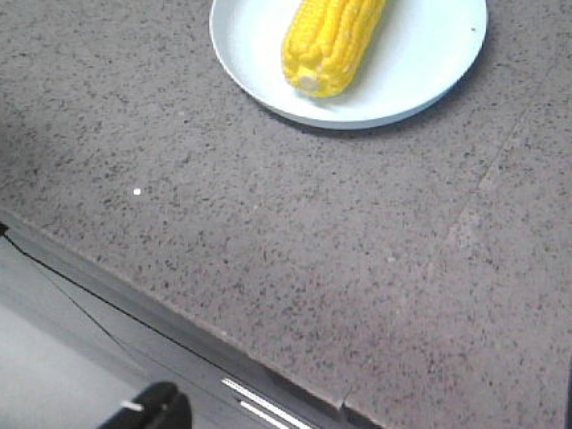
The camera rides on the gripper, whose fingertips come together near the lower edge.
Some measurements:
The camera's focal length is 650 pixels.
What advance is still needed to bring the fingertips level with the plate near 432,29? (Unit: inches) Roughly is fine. About 15 in along the axis.
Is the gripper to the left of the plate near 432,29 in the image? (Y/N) Y
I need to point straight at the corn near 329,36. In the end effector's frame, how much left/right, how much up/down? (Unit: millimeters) The gripper should go 30 mm to the left and 52 mm up.
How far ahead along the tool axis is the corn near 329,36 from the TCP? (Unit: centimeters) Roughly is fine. The corn near 329,36: 31 cm.
